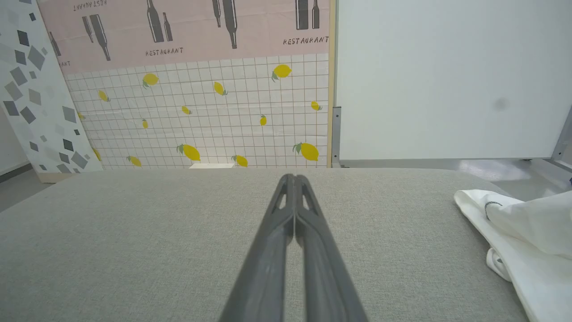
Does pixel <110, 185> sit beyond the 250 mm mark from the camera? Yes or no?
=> yes
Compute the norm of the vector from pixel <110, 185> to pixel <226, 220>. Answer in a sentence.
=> The distance is about 353 mm.
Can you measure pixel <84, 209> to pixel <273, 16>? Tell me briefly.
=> Estimated: 839 mm.
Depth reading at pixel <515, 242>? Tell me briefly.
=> Estimated at 262 mm.
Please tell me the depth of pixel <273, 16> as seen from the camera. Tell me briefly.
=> 829 mm, roughly.
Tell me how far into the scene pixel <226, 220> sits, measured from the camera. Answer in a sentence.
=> Pixel <226, 220> sits about 351 mm away.
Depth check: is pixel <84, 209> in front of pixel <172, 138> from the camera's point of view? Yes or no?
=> yes
